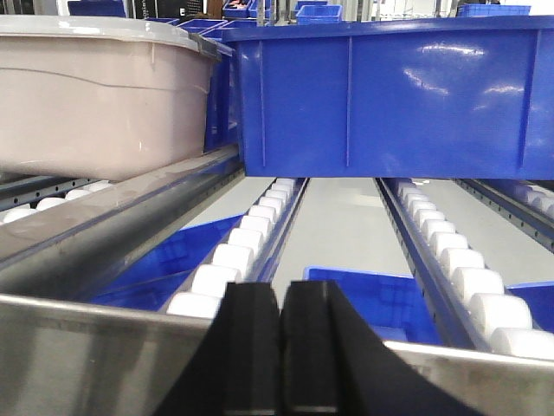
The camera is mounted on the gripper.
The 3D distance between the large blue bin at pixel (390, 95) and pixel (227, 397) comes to 0.457 meters.
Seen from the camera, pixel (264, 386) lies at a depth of 0.071 meters.
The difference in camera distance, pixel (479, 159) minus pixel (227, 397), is 0.418 meters.
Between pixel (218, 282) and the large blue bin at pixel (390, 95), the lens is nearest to pixel (218, 282).
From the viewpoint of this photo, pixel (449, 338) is 0.228 meters away.
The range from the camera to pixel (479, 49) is 0.452 meters.
